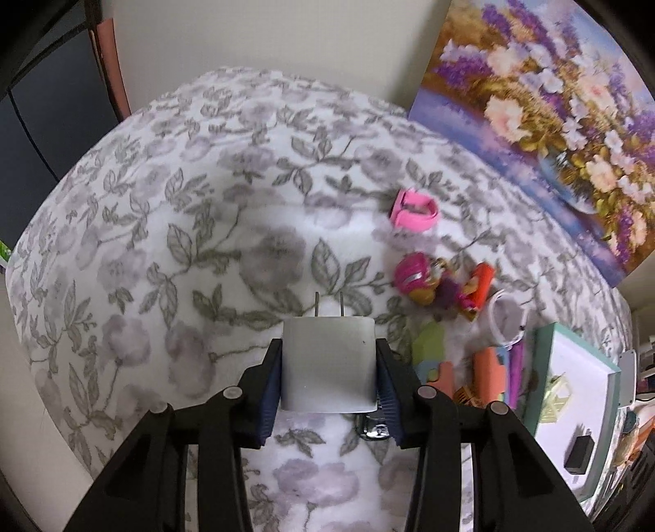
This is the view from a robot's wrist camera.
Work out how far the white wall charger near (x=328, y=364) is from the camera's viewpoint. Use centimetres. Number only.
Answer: 9.6
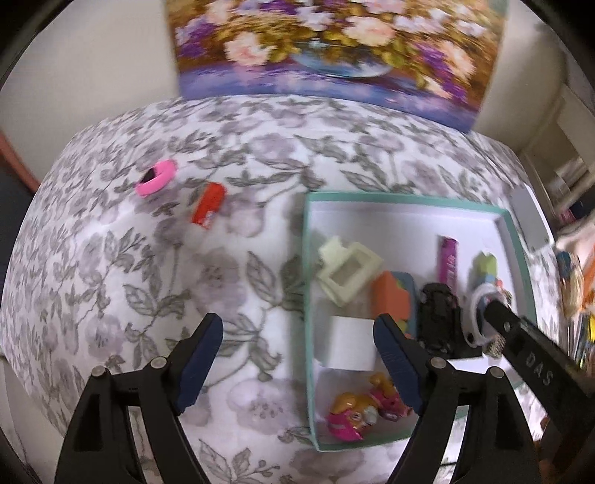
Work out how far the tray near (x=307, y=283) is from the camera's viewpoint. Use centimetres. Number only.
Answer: 18.3
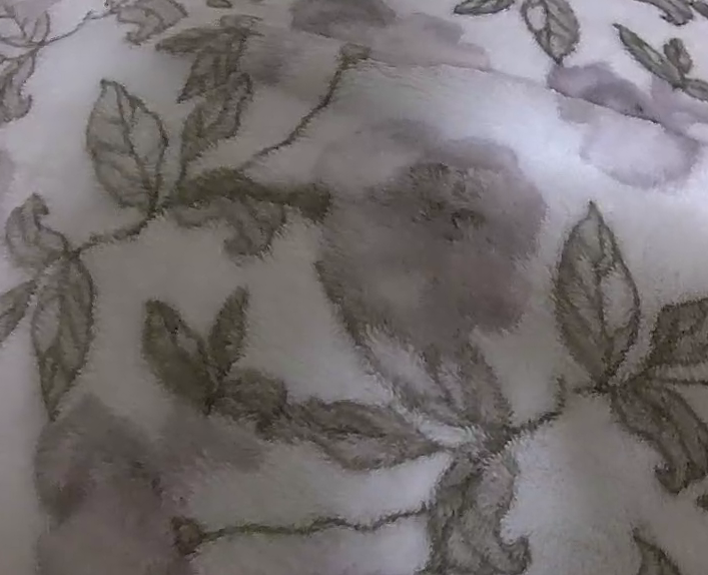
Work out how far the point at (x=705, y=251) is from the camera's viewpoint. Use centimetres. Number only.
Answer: 16.3
